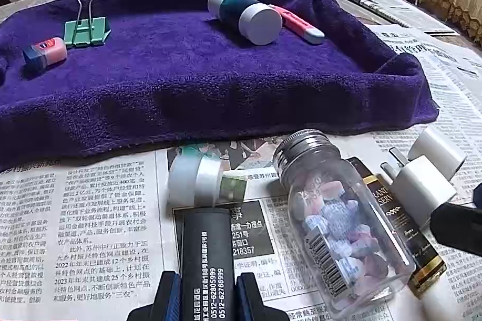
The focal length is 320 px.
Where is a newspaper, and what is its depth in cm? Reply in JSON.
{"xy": [2, 257], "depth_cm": 13.4}
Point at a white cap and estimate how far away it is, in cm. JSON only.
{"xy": [194, 180], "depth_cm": 13.7}
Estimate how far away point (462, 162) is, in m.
0.147
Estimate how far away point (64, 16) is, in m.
0.275
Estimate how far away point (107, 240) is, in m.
0.143
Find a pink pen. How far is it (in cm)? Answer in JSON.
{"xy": [299, 26], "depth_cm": 26.5}
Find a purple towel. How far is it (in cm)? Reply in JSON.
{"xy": [170, 89], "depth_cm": 15.6}
